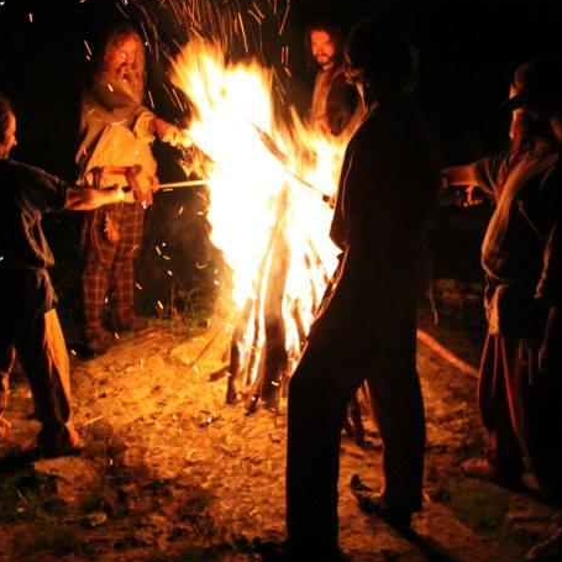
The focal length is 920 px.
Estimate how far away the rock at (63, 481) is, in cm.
528.9
